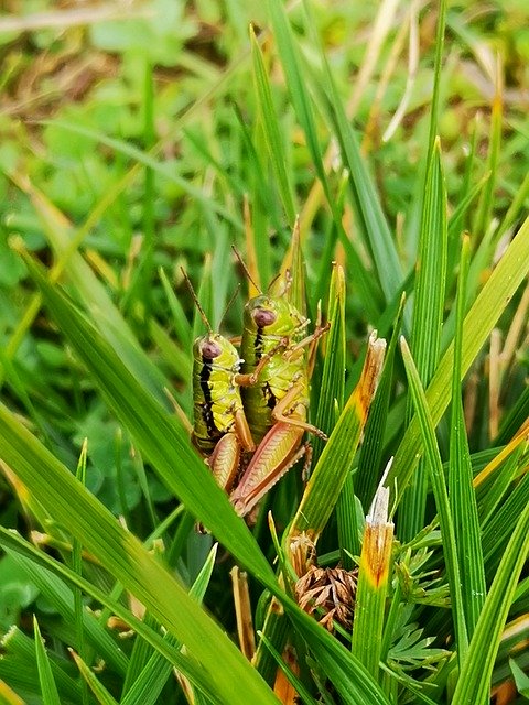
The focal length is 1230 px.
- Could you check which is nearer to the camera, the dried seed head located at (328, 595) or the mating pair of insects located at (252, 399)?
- the dried seed head
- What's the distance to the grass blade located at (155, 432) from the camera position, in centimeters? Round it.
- The camera is 11 cm from the grass blade located at (155, 432).
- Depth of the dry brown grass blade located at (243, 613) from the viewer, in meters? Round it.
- The camera is 0.14 m from the dry brown grass blade located at (243, 613).
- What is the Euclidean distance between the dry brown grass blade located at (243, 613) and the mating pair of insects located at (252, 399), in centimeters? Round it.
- About 3 cm apart.
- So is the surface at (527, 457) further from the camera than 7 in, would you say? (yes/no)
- No
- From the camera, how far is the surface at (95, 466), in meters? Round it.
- Roughly 0.17 m.
